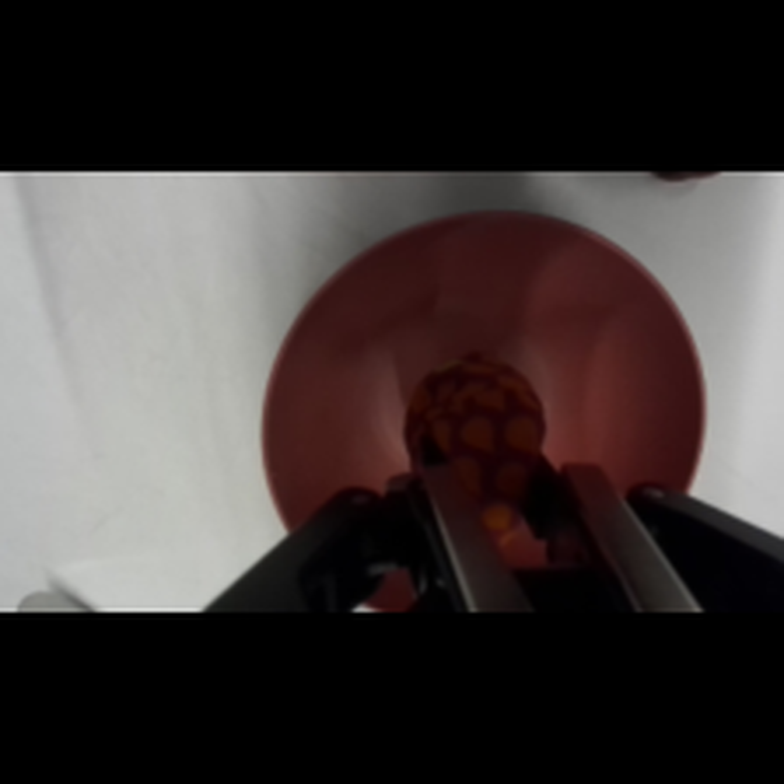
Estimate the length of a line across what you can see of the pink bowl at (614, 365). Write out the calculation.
Real size ≈ 15.7 cm
Edge pixels: (271, 381), (692, 340)
Size in pixels = √((692 - 271)² + (381 - 340)²) = 423 px
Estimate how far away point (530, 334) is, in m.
0.21
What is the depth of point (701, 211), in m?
0.20
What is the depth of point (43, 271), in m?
0.20
